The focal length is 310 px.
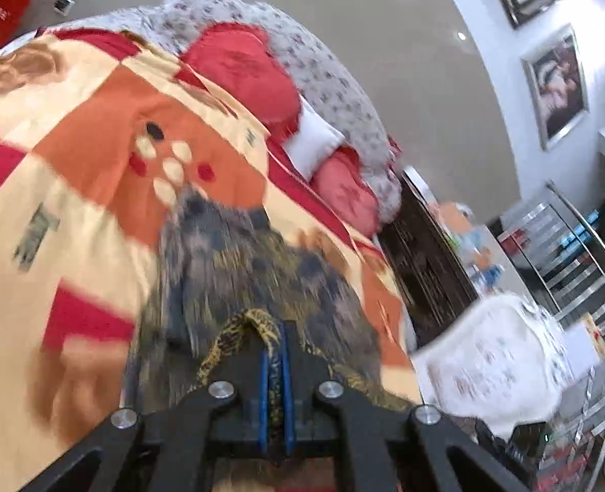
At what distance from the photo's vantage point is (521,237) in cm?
225.4

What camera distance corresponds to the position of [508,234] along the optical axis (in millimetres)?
2288

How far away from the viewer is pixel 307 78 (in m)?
1.024

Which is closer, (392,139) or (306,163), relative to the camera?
(306,163)

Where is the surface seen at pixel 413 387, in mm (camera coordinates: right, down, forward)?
(295, 362, 713)

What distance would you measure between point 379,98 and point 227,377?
160.6cm

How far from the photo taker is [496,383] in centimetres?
77.5

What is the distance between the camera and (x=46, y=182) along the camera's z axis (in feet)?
0.631

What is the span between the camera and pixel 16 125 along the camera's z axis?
18.2 centimetres

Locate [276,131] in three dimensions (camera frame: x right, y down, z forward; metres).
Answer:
(-0.070, -0.333, 0.862)

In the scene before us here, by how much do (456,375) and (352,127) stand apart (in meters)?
1.003

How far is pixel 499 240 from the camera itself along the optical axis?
2314 mm

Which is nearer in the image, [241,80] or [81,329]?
[81,329]

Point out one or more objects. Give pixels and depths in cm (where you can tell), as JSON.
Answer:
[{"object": "white pillow", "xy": [312, 139], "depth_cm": 103.0}, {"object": "floral quilt", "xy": [333, 67], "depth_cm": 105.0}, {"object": "dark nightstand", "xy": [430, 266], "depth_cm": 145.8}, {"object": "small patterned garment", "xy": [251, 266]}]

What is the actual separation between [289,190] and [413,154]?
1.380m

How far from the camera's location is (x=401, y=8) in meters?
1.116

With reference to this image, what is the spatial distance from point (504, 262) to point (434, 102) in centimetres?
131.2

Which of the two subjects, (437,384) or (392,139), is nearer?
(437,384)
